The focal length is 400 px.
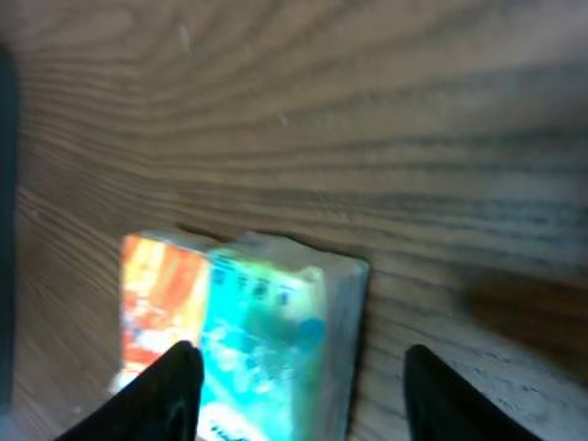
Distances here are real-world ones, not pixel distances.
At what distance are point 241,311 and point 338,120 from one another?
0.07 m

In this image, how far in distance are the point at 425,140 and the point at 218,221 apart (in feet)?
0.31

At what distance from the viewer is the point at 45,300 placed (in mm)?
301

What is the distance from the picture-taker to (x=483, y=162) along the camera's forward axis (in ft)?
0.34

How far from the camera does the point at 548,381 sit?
97mm

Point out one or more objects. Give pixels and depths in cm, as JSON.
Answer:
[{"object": "teal packet", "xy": [272, 321], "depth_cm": 11.3}, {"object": "table", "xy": [475, 146], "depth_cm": 10.4}, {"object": "orange packet", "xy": [158, 300], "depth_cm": 15.2}]

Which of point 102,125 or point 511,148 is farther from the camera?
point 102,125

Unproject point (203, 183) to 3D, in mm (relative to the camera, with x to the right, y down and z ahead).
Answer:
(-39, -16, 177)

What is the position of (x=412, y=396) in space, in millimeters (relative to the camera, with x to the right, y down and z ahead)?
(27, 40, 88)

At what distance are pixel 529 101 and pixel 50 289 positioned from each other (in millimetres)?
316

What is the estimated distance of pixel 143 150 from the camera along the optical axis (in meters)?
0.20

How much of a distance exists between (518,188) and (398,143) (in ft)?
0.12

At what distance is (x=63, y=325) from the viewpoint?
0.28 metres

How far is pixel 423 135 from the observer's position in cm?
11.3

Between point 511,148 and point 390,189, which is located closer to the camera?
point 511,148

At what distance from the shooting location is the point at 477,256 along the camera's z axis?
0.11 meters

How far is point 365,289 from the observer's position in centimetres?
12.9
